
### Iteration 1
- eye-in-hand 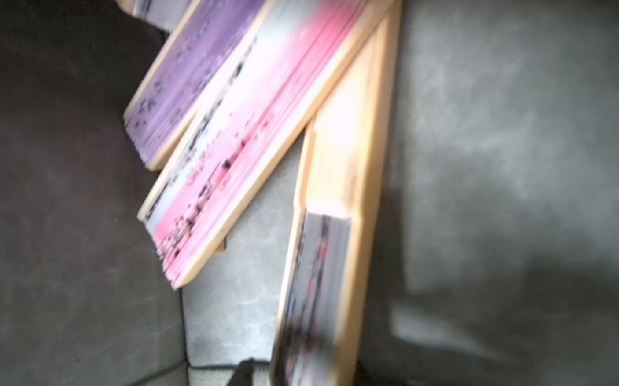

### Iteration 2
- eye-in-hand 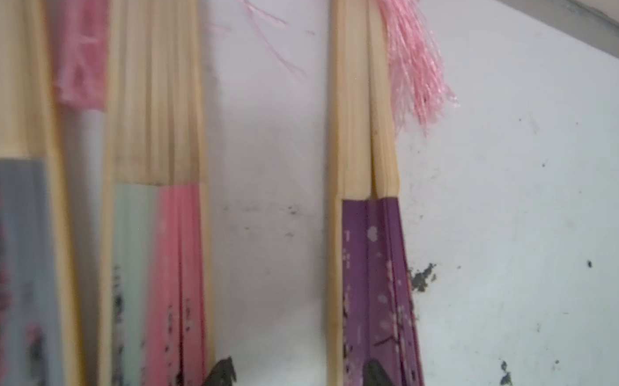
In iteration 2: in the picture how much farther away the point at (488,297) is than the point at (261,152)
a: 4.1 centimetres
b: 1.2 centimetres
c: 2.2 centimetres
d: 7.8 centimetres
a
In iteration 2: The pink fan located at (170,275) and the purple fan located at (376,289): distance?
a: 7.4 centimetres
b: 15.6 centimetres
a
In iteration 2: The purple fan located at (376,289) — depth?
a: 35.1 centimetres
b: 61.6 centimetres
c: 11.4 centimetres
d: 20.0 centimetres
c
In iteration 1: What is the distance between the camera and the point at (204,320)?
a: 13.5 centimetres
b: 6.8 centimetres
a
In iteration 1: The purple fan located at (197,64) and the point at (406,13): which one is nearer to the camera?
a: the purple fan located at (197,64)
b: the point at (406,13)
b
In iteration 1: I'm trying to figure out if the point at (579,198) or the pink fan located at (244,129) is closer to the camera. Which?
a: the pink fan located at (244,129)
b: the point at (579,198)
b
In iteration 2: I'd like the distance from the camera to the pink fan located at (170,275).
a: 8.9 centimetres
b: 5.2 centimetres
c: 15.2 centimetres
a
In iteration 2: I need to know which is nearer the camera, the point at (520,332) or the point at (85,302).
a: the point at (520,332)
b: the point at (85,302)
b
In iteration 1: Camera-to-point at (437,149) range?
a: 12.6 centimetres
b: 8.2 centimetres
b
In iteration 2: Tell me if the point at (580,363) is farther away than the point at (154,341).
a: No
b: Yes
b
